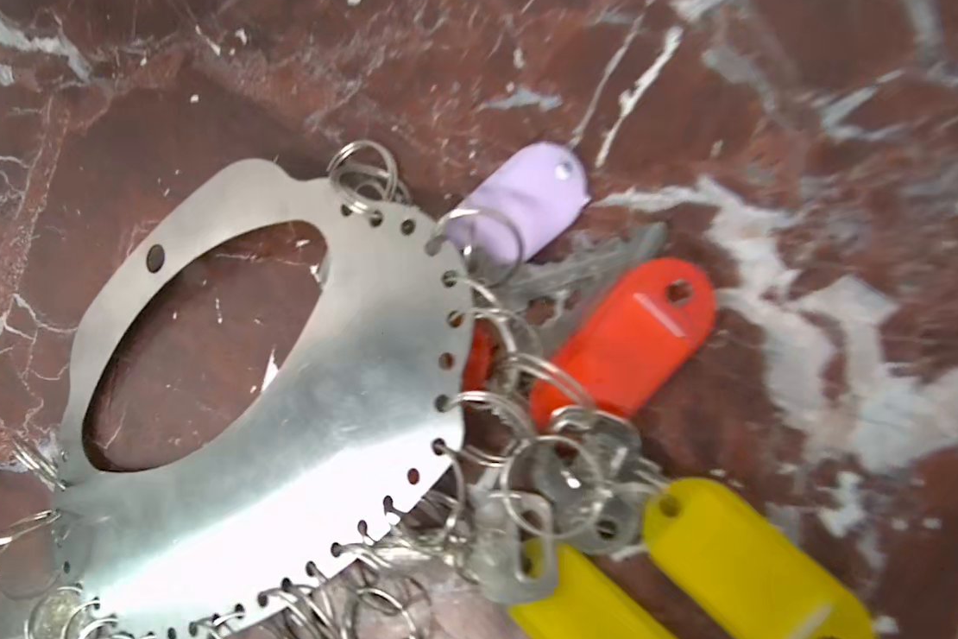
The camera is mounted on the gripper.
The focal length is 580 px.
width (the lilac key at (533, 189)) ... 0.022 m
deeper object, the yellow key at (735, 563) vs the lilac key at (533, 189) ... The lilac key
